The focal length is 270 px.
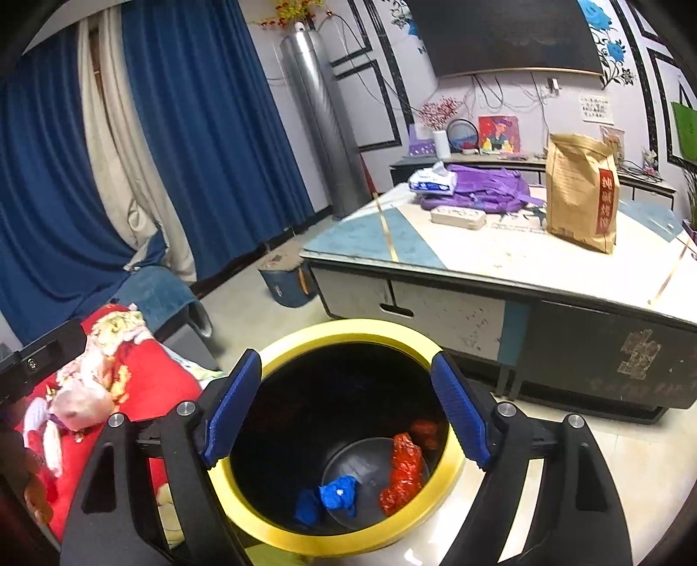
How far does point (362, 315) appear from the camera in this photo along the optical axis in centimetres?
82.9

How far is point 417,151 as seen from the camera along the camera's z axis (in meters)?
1.824

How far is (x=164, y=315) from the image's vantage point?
0.844 meters

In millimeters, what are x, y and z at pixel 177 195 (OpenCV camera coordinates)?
(-1174, -629, 1517)

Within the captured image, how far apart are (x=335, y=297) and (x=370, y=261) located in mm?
246

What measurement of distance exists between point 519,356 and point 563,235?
1.006 feet

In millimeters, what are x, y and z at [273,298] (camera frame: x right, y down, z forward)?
(-412, 68, 1474)

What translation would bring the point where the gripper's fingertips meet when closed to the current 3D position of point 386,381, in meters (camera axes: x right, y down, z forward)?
(0.053, 0.094, 0.217)

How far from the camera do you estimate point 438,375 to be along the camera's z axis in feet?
0.338

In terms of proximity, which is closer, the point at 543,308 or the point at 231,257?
the point at 543,308

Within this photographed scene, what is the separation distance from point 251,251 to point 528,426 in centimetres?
215.3

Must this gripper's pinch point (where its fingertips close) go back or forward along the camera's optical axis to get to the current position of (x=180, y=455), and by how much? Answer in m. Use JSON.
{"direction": "back", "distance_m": 0.078}

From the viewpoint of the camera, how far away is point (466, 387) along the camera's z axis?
0.277 ft

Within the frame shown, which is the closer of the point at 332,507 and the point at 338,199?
the point at 332,507

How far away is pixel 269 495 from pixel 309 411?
5.89 inches

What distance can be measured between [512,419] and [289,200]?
7.390ft

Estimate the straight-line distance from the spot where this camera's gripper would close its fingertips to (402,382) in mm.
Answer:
228

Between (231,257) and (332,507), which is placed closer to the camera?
(332,507)

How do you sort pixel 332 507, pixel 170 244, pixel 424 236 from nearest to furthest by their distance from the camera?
pixel 332 507
pixel 424 236
pixel 170 244

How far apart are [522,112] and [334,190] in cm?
166.7

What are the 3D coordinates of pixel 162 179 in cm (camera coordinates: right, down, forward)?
(-128.6, -74.4, 143.6)

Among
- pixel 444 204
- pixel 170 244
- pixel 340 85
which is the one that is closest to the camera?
pixel 444 204

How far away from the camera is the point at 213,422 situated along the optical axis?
6.9cm

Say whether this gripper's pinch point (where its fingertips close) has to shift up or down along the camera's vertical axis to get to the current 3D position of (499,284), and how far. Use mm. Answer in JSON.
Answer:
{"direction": "up", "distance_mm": 40}

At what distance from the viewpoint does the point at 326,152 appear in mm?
2056

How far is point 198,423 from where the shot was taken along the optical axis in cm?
6.9

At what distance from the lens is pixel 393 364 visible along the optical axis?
31.5 cm
